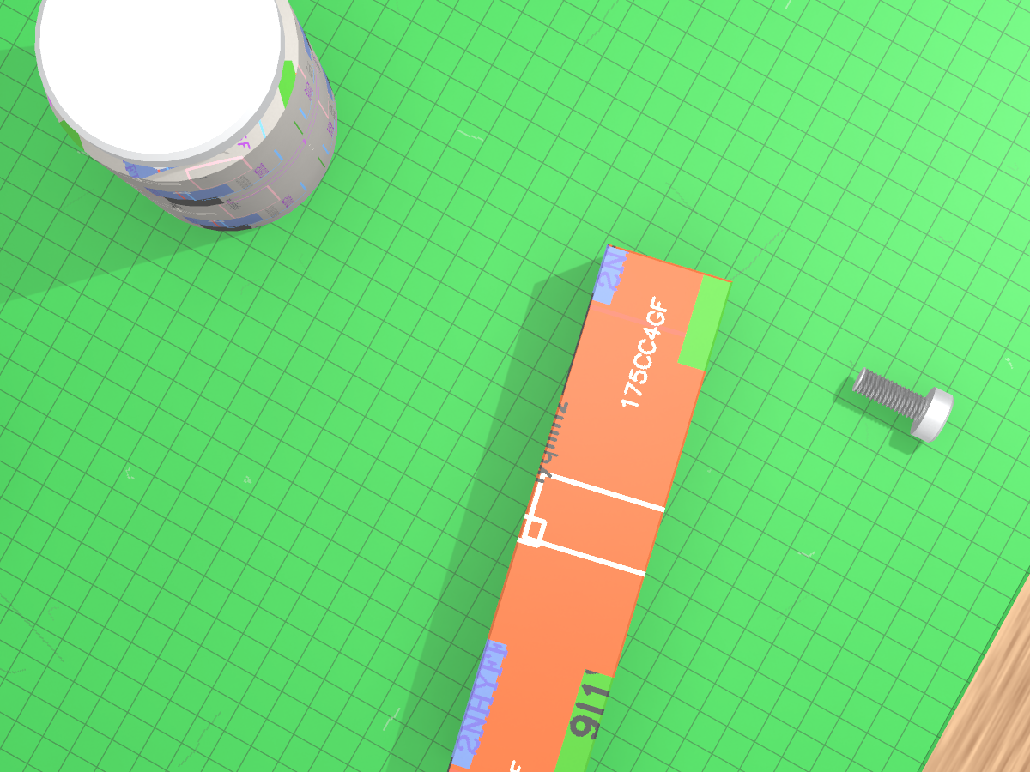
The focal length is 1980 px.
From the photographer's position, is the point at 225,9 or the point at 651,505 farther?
the point at 651,505

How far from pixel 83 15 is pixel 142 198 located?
149 millimetres

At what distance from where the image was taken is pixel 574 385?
67.9 cm

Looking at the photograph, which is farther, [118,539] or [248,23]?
[118,539]

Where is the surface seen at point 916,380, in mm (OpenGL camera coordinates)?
(145, 2, -716)

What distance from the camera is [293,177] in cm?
67.2

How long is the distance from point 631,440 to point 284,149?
155 mm

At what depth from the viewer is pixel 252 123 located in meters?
0.587

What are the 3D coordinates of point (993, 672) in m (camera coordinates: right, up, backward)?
(0.336, -0.201, -1.388)

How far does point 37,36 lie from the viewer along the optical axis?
1.904ft

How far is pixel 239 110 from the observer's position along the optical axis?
1.895 ft

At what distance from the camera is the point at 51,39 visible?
0.579m

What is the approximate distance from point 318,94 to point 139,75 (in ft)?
0.294

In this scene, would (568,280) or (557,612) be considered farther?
(568,280)

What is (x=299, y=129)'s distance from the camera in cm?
63.4

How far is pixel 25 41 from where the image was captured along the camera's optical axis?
0.726m

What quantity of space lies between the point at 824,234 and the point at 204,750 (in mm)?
292
